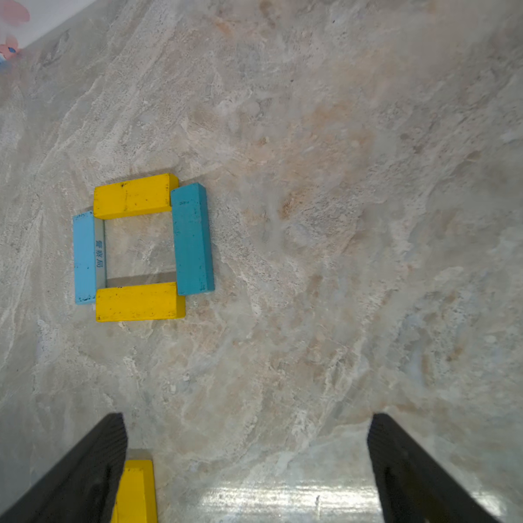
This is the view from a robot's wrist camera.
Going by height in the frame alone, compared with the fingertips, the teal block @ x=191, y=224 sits higher.
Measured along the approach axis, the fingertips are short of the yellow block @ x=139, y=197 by 21 cm.
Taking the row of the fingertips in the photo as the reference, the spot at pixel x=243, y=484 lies below it.
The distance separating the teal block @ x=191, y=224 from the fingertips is 19 cm.
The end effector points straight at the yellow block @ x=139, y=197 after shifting 11 cm to the left and 1 cm up.
